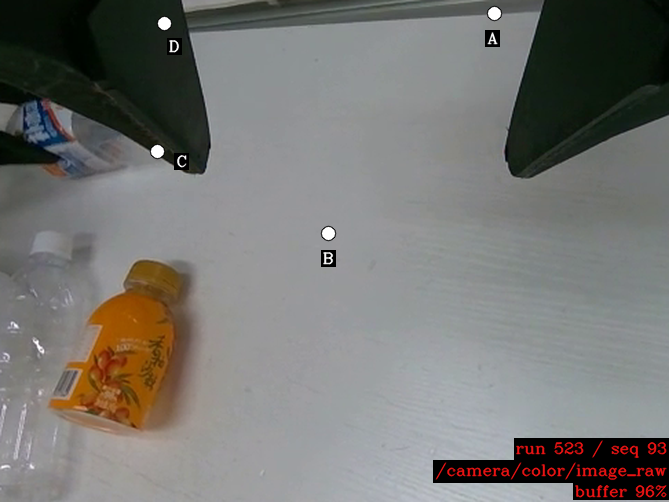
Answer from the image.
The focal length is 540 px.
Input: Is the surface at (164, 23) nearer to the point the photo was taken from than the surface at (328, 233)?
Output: yep
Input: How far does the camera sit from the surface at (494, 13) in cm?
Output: ~38.7 centimetres
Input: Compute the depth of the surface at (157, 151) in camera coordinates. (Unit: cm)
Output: ~12.3 centimetres
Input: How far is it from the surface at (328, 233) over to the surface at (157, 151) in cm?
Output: ~26.7 centimetres
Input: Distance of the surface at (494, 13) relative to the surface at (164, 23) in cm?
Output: ~34.2 centimetres
